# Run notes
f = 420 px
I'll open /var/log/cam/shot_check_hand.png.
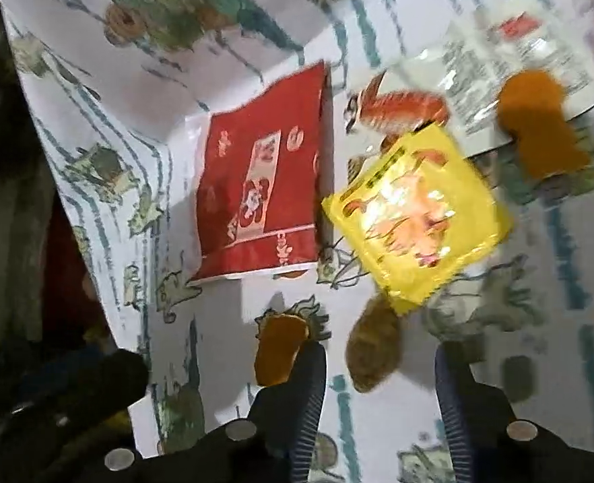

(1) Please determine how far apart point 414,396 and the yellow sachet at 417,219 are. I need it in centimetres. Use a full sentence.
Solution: The distance of point 414,396 from the yellow sachet at 417,219 is about 7.1 cm.
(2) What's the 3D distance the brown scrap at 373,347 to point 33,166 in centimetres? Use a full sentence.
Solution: The brown scrap at 373,347 and point 33,166 sit about 69.8 cm from each other.
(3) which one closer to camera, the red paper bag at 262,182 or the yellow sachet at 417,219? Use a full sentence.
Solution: Of the red paper bag at 262,182 and the yellow sachet at 417,219, the lower depth value goes to the yellow sachet.
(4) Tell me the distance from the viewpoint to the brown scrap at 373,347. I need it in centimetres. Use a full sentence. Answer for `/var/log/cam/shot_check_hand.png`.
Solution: Looking through the camera, the brown scrap at 373,347 is about 15.3 cm away.
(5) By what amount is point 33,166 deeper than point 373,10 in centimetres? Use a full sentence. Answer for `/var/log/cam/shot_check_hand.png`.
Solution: The additional distance from the camera to point 33,166, beyond point 373,10, is 40.8 cm.
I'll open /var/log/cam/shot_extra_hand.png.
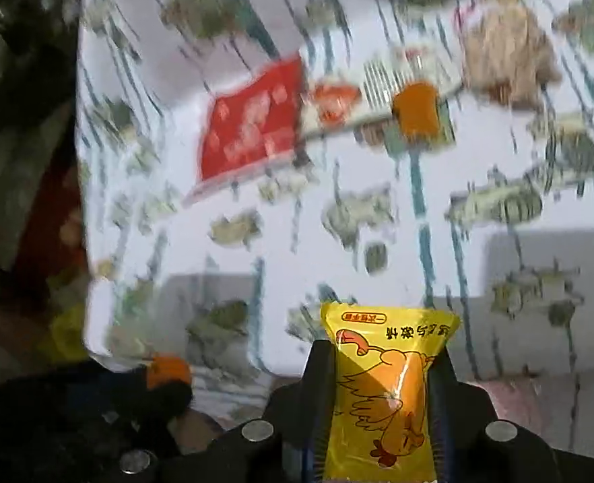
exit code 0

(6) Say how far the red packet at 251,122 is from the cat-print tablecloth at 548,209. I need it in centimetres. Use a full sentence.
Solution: Between the red packet at 251,122 and the cat-print tablecloth at 548,209, the distance is 22.2 cm.
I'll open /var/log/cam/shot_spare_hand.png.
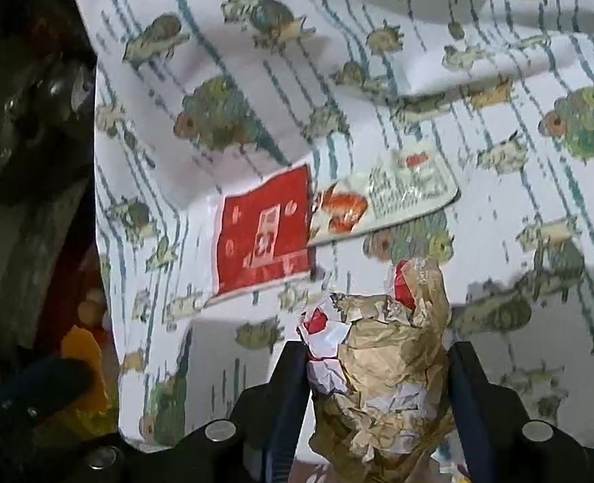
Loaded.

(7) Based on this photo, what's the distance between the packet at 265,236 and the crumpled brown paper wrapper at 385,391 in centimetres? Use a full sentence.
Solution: distance from the packet at 265,236 to the crumpled brown paper wrapper at 385,391 is roughly 25.0 cm
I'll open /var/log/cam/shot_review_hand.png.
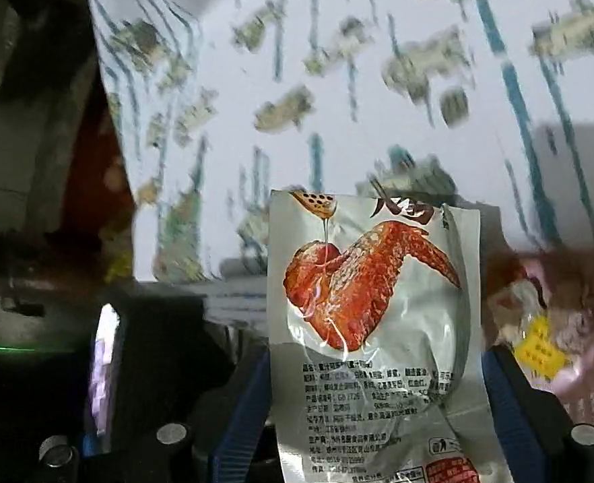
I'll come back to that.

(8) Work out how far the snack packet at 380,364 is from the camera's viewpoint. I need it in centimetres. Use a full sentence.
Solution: The estimated depth of the snack packet at 380,364 from the camera is 11.0 cm.
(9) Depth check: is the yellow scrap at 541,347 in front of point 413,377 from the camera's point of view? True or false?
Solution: False
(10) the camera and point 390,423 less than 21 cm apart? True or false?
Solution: True
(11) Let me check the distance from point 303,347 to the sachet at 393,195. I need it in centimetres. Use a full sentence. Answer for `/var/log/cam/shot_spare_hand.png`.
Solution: The straight-line distance between point 303,347 and the sachet at 393,195 is 20.2 cm.
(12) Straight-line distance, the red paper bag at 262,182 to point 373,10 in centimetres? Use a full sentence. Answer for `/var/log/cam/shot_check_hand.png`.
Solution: The red paper bag at 262,182 and point 373,10 are 11.5 cm apart.
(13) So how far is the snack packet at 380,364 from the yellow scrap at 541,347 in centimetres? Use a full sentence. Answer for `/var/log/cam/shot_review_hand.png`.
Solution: As the crow flies, the snack packet at 380,364 to the yellow scrap at 541,347 is 36.3 cm.
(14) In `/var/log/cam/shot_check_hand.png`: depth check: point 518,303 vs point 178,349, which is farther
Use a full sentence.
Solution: Of point 518,303 and point 178,349, the camera is farther from point 178,349.
